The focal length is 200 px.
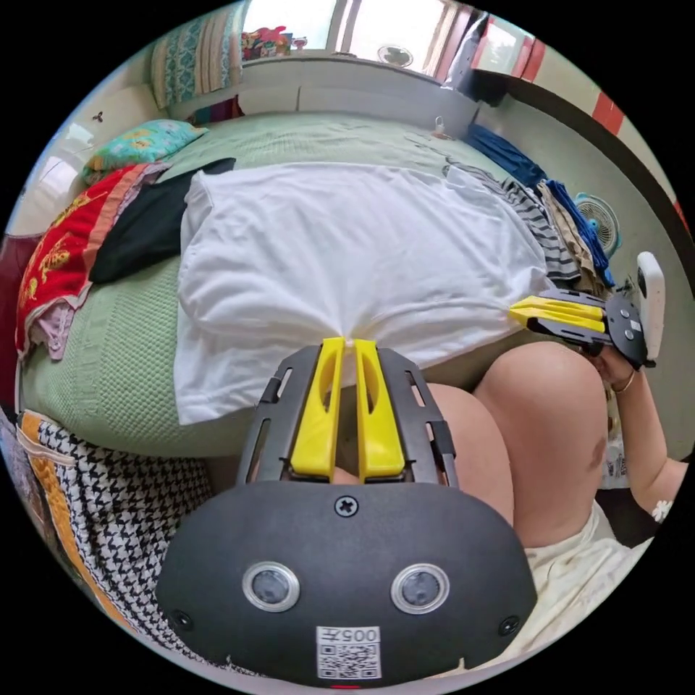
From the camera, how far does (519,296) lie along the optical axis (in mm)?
268

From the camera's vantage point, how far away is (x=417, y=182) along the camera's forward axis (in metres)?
0.362

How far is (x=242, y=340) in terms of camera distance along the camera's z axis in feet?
0.652

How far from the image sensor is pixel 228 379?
186 millimetres

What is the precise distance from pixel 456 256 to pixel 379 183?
22.7 cm

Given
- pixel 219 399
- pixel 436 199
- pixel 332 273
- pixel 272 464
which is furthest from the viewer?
pixel 436 199

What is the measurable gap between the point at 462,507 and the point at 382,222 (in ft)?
1.100

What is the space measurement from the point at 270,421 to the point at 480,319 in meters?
0.284

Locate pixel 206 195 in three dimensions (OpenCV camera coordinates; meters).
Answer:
(-0.212, -0.233, 0.204)

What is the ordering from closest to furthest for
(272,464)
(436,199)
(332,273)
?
(272,464), (332,273), (436,199)

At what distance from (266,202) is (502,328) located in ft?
1.366

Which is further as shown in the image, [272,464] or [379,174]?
[379,174]

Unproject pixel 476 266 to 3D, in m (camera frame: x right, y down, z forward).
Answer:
(0.207, -0.140, 0.277)

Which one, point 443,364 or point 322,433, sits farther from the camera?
point 443,364

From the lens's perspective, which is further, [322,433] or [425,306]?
[425,306]

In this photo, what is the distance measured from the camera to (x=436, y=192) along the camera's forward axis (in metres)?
0.359

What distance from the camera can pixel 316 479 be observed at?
0.062m

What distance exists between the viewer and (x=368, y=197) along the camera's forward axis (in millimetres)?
298

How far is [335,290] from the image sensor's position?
8.90 inches

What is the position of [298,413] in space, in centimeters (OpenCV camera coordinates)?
(-2.0, 2.5, 7.9)

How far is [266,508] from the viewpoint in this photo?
44 mm

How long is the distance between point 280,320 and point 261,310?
0.072 feet

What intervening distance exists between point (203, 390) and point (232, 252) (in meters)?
0.160
